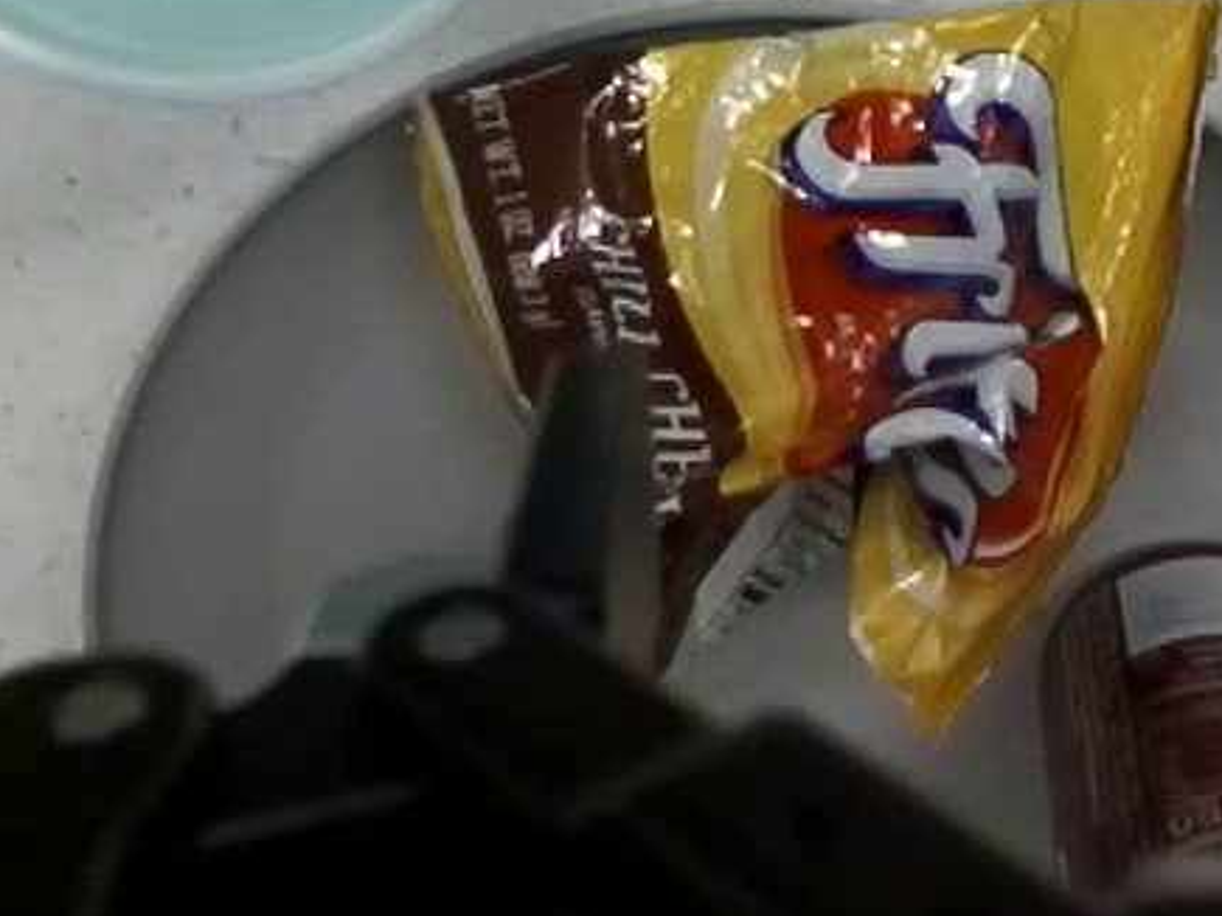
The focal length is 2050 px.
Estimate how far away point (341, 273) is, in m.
0.353
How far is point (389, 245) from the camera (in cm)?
35.1
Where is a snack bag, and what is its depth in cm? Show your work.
Position in the image: (858, 214)
Edges: (815, 31), (890, 681)
Apparent size = √((890 − 815)² + (681 − 31)²) = 654 px
Physical size ≈ 10.1 cm
Depth = focal length × physical size / apparent size = 2050 × 10.1 / 654 = 31.7 cm
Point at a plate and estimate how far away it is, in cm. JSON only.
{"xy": [318, 439], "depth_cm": 37.0}
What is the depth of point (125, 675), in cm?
10.9
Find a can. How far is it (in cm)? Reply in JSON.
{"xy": [1206, 698], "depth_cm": 31.7}
